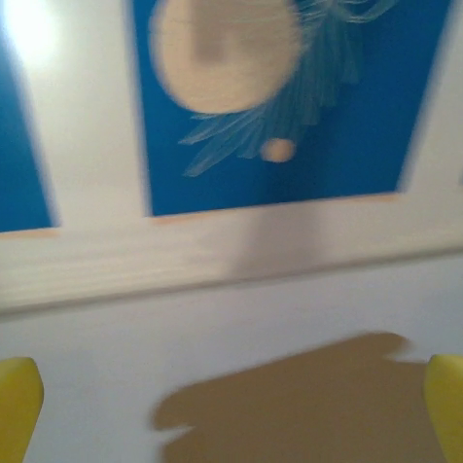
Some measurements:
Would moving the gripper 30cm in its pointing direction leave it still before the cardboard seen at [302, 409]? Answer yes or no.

no

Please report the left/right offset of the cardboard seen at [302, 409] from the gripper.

right 3.4in

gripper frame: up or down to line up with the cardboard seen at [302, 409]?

down

